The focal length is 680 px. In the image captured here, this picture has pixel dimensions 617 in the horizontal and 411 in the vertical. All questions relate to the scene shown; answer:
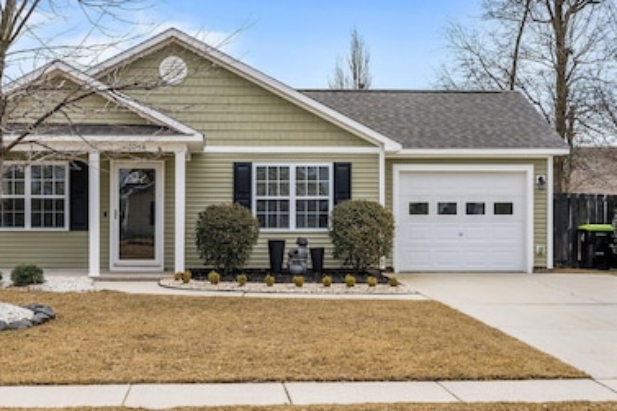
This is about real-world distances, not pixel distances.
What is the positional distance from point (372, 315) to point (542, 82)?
71.4 ft

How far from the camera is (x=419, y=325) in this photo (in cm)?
882

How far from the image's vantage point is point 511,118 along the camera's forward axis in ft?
58.6

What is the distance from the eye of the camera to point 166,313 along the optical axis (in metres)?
9.39

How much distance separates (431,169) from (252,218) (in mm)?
4584

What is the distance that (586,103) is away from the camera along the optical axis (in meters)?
26.8

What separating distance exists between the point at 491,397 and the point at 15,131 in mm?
8897

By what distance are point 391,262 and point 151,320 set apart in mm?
8137

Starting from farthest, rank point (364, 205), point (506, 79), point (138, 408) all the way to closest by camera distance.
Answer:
point (506, 79)
point (364, 205)
point (138, 408)

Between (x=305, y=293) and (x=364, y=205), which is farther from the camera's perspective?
(x=364, y=205)

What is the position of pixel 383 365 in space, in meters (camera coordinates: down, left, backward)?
(1.52, -0.70, -6.47)

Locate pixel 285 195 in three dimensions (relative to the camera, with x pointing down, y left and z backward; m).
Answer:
(-0.22, 0.52, -15.11)

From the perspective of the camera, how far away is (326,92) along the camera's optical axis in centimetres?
1912

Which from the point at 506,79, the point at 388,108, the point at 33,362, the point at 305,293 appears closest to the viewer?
the point at 33,362

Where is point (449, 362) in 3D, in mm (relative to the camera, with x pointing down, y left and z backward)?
(1521, -1349, -6658)

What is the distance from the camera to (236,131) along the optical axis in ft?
49.0

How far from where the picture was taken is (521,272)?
16131 mm

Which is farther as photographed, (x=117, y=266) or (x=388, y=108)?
(x=388, y=108)

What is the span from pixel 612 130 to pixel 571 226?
10589 mm

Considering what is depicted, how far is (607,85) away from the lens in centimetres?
2665

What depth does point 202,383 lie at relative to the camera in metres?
5.77

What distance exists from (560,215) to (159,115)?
35.1ft

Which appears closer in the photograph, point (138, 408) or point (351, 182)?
point (138, 408)
